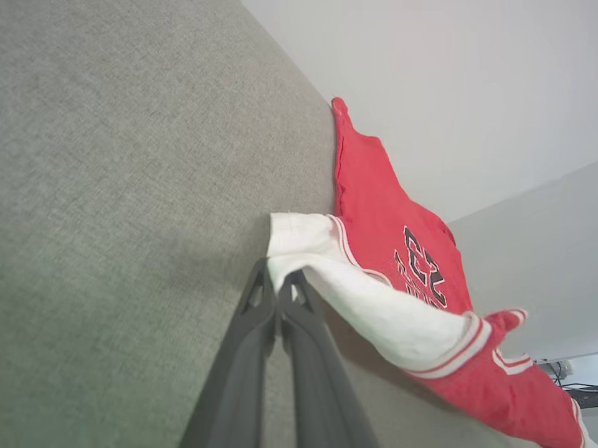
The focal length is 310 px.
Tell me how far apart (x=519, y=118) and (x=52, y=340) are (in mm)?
771

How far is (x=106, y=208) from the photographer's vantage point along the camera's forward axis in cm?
13.0

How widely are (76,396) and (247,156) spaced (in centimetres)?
15.7

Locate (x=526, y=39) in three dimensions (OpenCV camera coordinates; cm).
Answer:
(38.1, -31.0, 51.5)

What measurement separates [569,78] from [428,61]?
0.838 ft

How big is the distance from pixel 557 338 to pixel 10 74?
5.318 feet

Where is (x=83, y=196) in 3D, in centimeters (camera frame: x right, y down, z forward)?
(-9.2, -1.2, 12.4)

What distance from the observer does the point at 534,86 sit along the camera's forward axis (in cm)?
56.9

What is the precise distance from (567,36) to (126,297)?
0.729 m

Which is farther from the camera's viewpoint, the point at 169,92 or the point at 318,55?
the point at 318,55

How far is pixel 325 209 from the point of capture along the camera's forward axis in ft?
0.841

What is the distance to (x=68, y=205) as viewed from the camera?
119 millimetres

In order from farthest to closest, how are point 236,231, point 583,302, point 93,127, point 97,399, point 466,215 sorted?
point 583,302, point 466,215, point 236,231, point 93,127, point 97,399

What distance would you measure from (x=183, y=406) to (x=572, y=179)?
0.890m

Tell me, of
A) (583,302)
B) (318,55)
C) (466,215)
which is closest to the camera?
(318,55)

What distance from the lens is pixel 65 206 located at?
11.8 centimetres

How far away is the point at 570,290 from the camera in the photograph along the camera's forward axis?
98.7cm

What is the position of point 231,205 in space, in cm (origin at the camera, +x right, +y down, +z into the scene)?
(-4.1, -1.1, 18.2)

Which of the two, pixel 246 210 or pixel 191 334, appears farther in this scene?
pixel 246 210

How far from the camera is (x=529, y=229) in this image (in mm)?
824

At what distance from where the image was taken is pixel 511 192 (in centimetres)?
74.4

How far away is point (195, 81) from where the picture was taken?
0.201m
